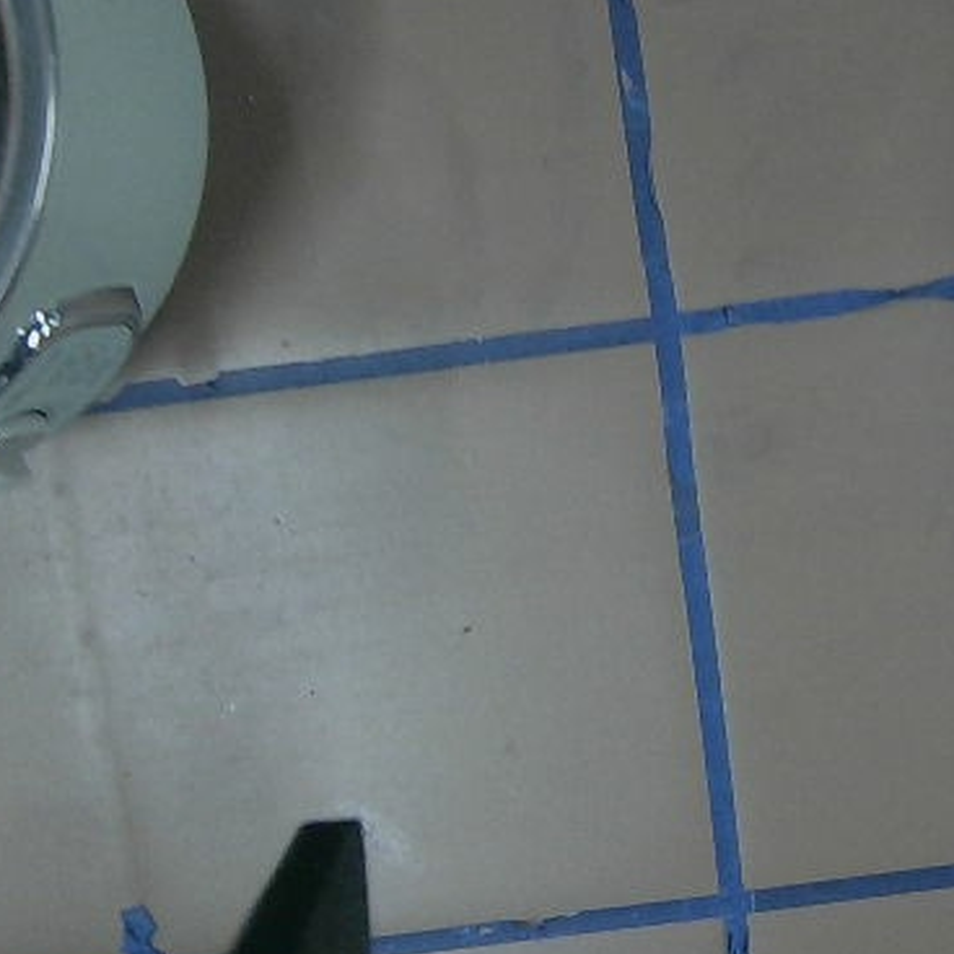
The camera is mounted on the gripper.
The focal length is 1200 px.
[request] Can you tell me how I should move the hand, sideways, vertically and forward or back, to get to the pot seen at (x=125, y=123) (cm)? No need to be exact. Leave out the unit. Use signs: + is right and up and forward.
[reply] -17, +13, +22
